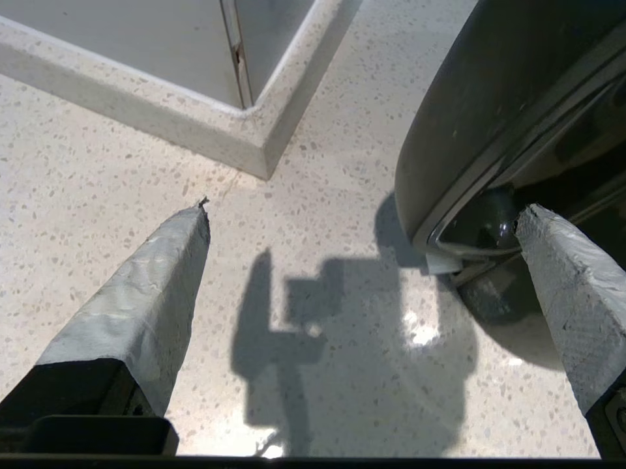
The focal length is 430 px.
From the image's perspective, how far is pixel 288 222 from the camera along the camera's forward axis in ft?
0.863

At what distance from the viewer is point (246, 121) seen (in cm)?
23.7

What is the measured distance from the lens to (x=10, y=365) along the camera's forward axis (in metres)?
0.227

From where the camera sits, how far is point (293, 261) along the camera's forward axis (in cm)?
25.4

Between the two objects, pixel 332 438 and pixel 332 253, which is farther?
pixel 332 253

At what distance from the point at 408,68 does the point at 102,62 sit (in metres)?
0.201

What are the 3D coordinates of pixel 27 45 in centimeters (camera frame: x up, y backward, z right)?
(10.9, -25.1, -16.5)

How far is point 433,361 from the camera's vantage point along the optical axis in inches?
9.22

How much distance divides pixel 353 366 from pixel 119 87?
205mm

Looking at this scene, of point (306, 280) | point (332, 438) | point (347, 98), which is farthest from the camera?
point (347, 98)

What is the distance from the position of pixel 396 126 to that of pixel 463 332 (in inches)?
5.66

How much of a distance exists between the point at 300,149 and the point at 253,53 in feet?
0.268

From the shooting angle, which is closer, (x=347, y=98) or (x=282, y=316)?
(x=282, y=316)

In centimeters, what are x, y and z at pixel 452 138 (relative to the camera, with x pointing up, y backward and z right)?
(3.1, -13.5, 4.5)

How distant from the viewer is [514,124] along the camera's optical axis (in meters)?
0.108

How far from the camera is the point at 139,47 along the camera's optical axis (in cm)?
22.5

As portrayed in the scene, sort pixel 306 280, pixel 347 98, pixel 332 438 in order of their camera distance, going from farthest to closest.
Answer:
pixel 347 98
pixel 306 280
pixel 332 438

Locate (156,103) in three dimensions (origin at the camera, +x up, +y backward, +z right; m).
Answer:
(0.073, -0.242, -0.087)

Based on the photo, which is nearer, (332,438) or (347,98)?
(332,438)

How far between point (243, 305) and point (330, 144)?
0.393 ft

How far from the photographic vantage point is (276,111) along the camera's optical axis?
242 millimetres

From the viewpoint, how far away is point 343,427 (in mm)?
220

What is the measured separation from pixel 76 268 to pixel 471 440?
0.787ft
